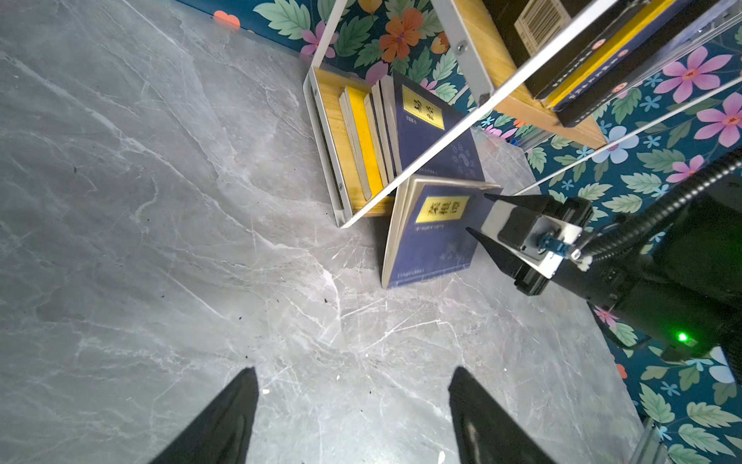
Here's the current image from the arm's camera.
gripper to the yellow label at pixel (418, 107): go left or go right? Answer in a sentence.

To grasp the yellow label at pixel (418, 107), the jaws have to slide right.

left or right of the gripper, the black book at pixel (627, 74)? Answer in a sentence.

Relative to my fingers, the black book at pixel (627, 74) is on my right.

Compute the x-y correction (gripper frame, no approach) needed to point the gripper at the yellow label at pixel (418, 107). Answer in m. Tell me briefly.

You'd move 0.086 meters to the right and 0.076 meters up.

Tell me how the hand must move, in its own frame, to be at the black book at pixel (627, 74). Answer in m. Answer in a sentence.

Move the gripper 0.189 meters to the right, 0.100 meters up and 0.141 meters forward.

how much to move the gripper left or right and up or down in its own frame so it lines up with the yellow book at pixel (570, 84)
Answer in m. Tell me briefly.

It's 0.157 meters to the right and 0.095 meters up.

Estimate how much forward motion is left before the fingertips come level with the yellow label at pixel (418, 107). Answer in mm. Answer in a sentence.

In the pointing direction, the distance still to close between the jaws and the yellow label at pixel (418, 107) is 309 millimeters.

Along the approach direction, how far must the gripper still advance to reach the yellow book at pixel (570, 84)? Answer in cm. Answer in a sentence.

For the fingertips to be even with the yellow book at pixel (570, 84), the arm must advance 14.8 centimeters.

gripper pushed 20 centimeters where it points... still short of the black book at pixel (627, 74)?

No.

